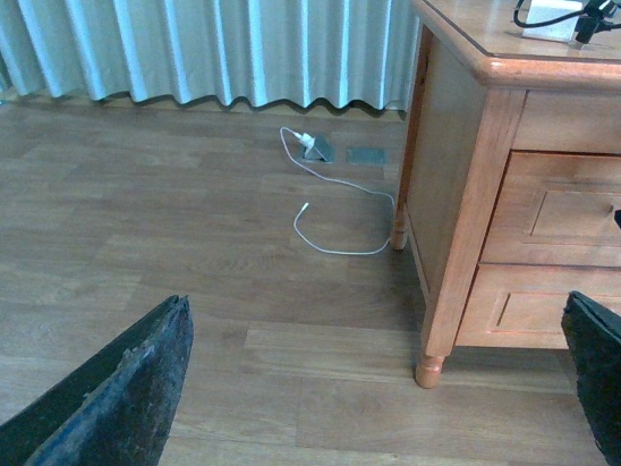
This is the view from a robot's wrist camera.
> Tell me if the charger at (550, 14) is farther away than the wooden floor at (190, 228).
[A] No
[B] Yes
[A] No
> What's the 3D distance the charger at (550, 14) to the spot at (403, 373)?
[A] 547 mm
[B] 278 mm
[A] 547 mm
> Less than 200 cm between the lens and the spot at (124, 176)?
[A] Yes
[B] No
[A] Yes
